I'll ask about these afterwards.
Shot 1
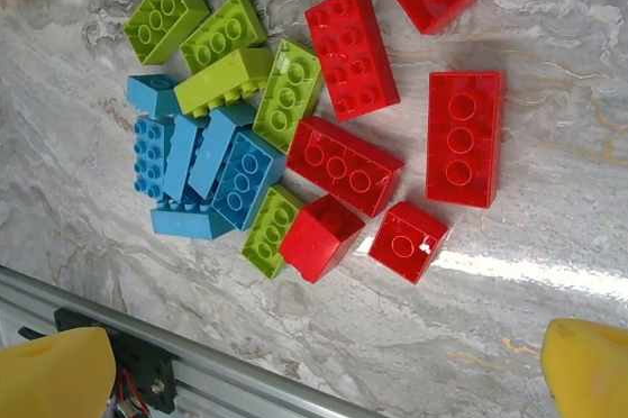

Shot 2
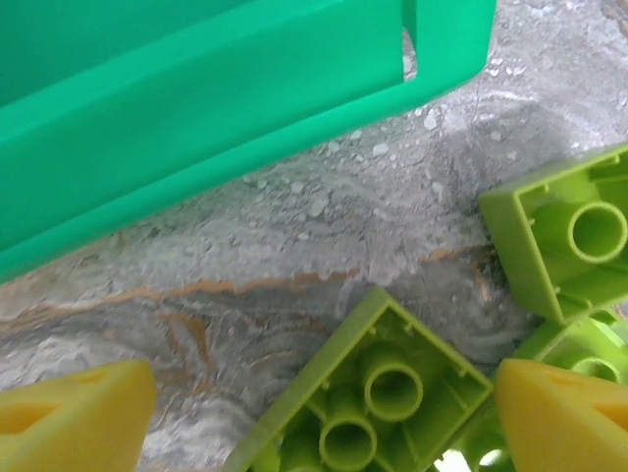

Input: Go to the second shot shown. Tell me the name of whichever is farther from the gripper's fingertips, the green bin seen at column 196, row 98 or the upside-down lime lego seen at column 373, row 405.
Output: The green bin
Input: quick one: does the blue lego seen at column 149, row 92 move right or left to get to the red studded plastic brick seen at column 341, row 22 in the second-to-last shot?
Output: Right
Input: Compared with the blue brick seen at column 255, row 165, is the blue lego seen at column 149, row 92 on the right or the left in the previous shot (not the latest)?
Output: Left
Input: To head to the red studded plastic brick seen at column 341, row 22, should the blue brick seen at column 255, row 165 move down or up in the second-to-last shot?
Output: Up
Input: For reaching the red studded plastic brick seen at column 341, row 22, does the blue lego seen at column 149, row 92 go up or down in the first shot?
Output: Up
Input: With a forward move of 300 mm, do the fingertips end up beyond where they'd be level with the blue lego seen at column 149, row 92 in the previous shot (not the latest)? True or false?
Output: True
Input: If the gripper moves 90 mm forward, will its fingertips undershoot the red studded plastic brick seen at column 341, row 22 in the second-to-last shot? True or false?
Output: True
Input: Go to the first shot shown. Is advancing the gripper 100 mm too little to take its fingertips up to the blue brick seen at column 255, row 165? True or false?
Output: True
